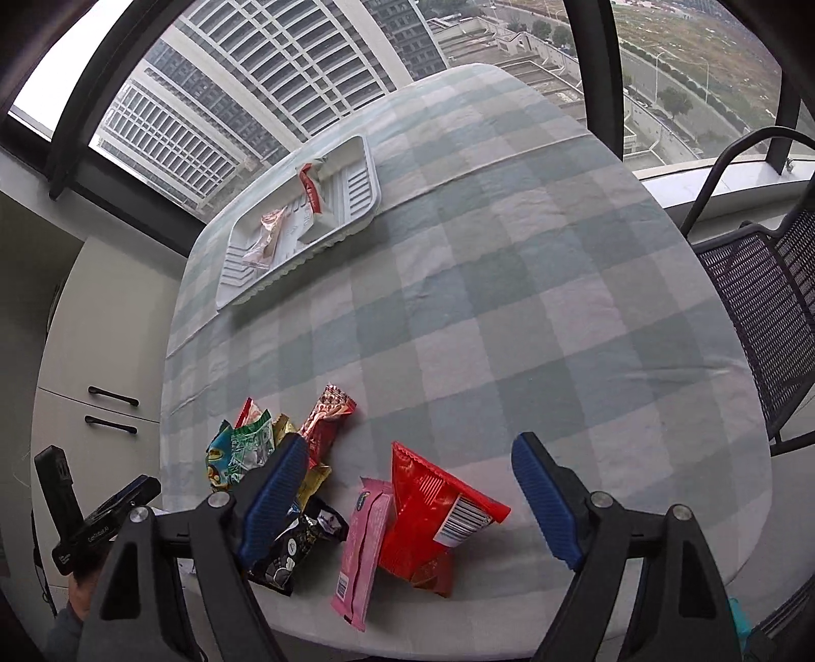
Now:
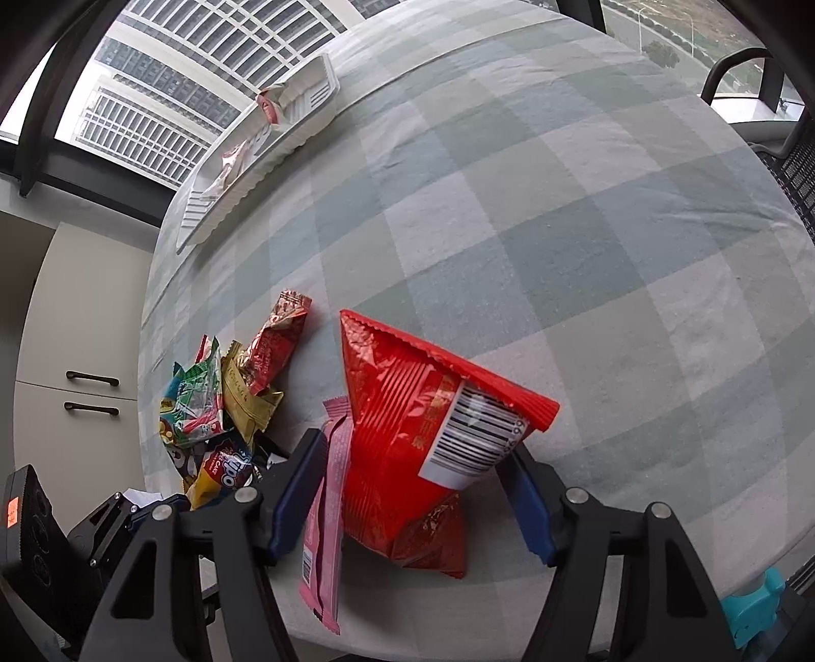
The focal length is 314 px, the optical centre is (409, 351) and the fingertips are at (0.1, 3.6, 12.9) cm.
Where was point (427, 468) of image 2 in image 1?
[437, 536]
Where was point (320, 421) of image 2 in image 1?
[358, 490]
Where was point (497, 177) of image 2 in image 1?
[501, 331]
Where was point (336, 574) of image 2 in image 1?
[369, 591]
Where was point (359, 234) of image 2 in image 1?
[393, 354]
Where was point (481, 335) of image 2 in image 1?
[473, 451]
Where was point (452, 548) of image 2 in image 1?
[443, 578]
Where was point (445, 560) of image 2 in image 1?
[438, 585]
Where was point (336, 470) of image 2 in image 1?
[375, 528]
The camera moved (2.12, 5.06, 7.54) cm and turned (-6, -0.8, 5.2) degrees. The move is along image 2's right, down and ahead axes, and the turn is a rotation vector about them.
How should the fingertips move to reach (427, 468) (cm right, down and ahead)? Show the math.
Match in image 1: (437, 536)
Lens distortion: too large to triangulate
Depth by eye ≈ 8.6 cm
Right of the camera ≈ 0.5 cm
Down from the camera ≈ 3.4 cm
From the fingertips = (right, down, depth) − fingertips = (0.5, 3.4, 8.6) − (0.1, 3.6, 12.9) = (0.4, -0.2, -4.3) cm
Between the fingers? maybe
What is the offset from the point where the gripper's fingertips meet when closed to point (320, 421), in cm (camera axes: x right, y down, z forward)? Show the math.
Match in image 1: (358, 490)
Lens distortion: small
With the camera's turn undone = (358, 490) rotated by (6, 0.8, -5.2) degrees = (375, 456)
Parallax in x = 375 − 320 = 55 px
Pixels from centre = 375 − 409 = -34 px
Depth = (focal length × move right − pixels from centre × move ahead) / parallax = (314 × 2.12 − (-34) × 7.54) / 55 = (665.68 − (-256.36)) / 55 = 922.04 / 55 = 16.8 cm
Right of the camera ≈ -5.0 cm
Down from the camera ≈ 3.9 cm
From the fingertips = (right, down, depth) − fingertips = (-5.0, 3.9, 16.8) − (0.1, 3.6, 12.9) = (-5.1, 0.3, 3.9) cm
Between the fingers? no
